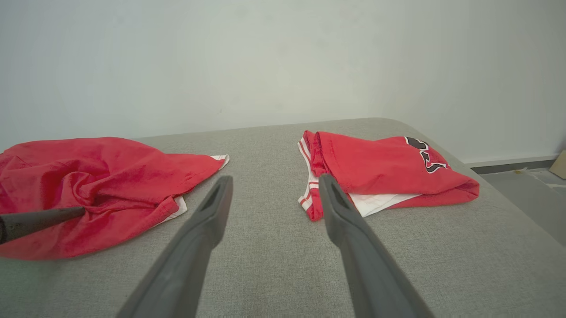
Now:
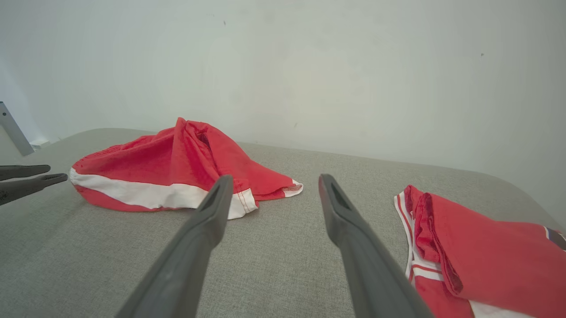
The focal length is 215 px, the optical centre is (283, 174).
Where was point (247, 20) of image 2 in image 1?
[143, 16]
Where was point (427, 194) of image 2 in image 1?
[317, 133]
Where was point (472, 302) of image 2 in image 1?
[351, 194]
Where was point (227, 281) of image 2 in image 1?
[159, 235]
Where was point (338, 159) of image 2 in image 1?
[256, 129]
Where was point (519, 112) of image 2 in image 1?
[394, 64]
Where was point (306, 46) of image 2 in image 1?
[206, 33]
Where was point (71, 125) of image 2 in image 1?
out of view
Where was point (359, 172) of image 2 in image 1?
[273, 134]
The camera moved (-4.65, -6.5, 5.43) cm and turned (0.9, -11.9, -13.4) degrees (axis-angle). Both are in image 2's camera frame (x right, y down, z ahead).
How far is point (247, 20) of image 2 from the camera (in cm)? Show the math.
Match in image 1: (143, 16)
Lens distortion: too large to triangulate
Depth: about 49.4 cm
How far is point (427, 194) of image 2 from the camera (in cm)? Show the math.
Match in image 1: (317, 133)
Lens distortion: small
With the camera's turn undone = (317, 133) rotated by (-0.9, 11.9, 13.4) degrees = (373, 149)
Parallax in x = 373 - 427 = -54 px
Pixels from centre = 373 - 283 = 90 px
Depth = (focal length * move right - pixels from centre * move ahead) / parallax = (215 * (-4.65) - 90 * 5.43) / (-54) = (-999.75 - 488.7) / (-54) = -1488.45 / (-54) = 27.6 cm
